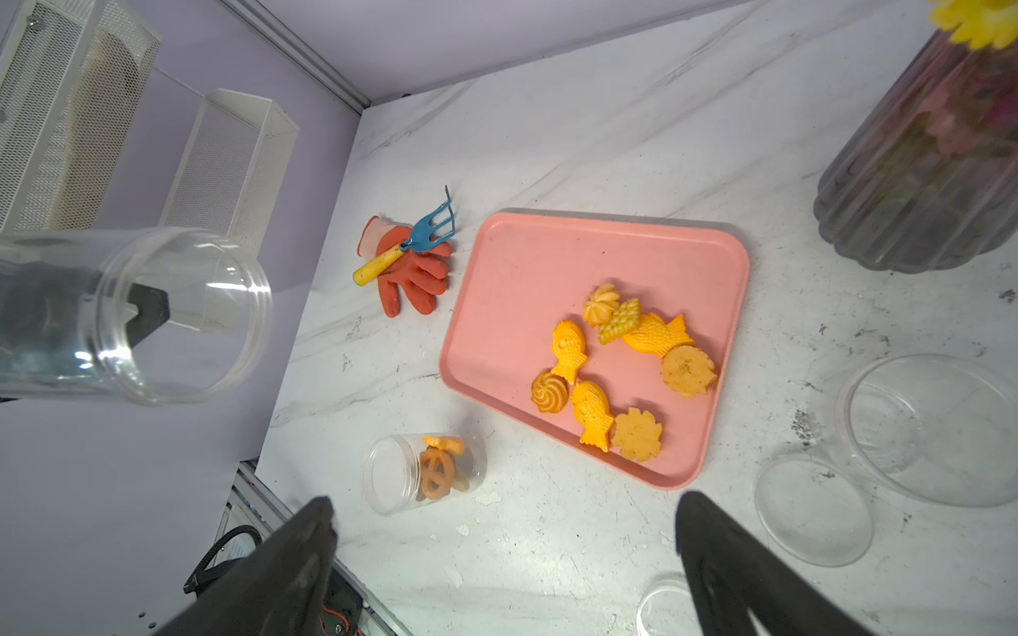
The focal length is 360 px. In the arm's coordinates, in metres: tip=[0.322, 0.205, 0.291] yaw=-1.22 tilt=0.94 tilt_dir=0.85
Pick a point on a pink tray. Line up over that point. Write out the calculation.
Pink tray: pixel (542, 261)
Spot straight below the gripper: (673, 464)
Error right in the image ≈ -0.115 m
Error up in the image ≈ 0.206 m
Image right, in the arm's axes = (cos(yaw), sin(yaw)) = (cos(-1.22), sin(-1.22)) = (0.344, -0.939)
Image up, in the arm's axes = (-sin(yaw), cos(yaw)) = (0.939, 0.344)
Move = error right · image right + error up · image up = -0.115 · (0.344, -0.939) + 0.206 · (0.939, 0.344) = (0.154, 0.179) m
Goal = tip + move = (0.322, 0.205) + (0.154, 0.179) = (0.476, 0.384) m
Length of the move = √(0.154² + 0.179²) = 0.236 m
Lined up to begin with (within 0.02 m)? 0.236 ≥ 0.02, so no
